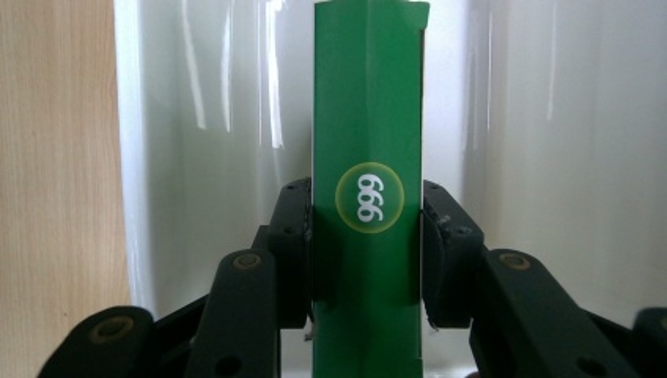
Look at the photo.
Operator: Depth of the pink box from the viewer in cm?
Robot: Not in view.
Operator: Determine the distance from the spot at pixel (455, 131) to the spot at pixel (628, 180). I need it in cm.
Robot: 12.3 centimetres.
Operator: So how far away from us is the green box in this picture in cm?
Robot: 8.7 centimetres.
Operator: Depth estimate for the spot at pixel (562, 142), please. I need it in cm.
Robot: 22.6 centimetres.
